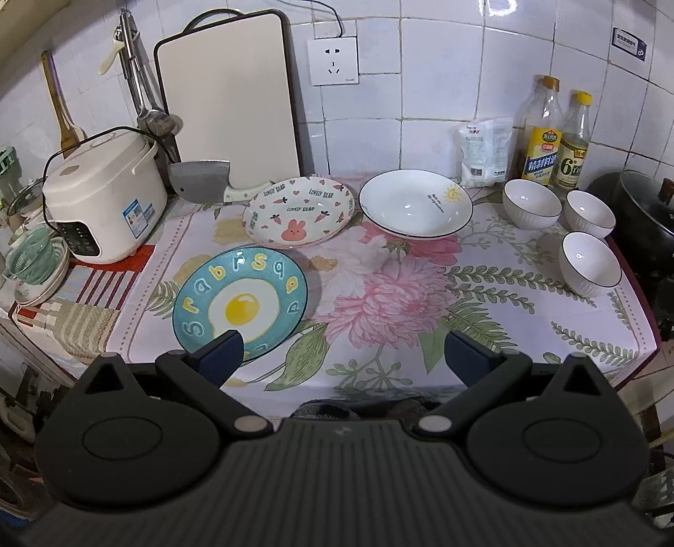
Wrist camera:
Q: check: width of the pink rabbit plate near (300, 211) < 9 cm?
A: no
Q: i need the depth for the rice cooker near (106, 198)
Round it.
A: about 44 cm
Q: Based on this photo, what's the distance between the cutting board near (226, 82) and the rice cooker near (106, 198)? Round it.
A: about 31 cm
